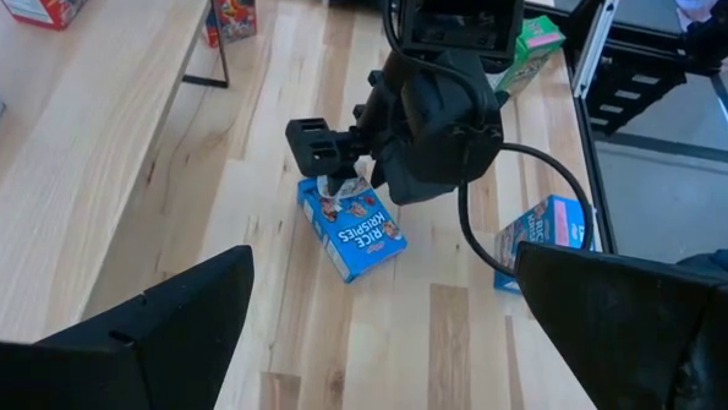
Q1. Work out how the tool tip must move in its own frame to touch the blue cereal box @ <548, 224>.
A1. Right: 7.5 in, down: 4.2 in, forward: 10.4 in

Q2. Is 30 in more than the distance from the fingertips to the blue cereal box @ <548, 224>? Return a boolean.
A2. True

